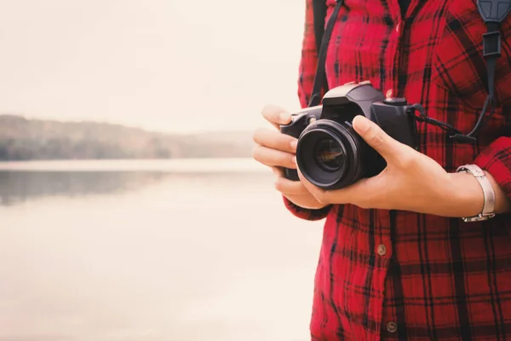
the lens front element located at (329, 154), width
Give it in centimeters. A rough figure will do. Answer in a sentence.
A gripper closing on the lens front element located at (329, 154) needs an opening of about 3 cm.
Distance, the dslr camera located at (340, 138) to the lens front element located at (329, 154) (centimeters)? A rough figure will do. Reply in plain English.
Straight-line distance, the dslr camera located at (340, 138) to the lens front element located at (329, 154): 3 cm.
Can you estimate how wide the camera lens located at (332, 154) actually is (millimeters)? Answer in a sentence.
In reality, the camera lens located at (332, 154) is 72 mm wide.
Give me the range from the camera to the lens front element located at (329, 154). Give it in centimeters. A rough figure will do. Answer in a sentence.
Measured from the camera, the lens front element located at (329, 154) is 68 cm away.
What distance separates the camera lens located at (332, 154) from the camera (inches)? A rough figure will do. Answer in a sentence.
The z-distance from the camera to the camera lens located at (332, 154) is 27 in.
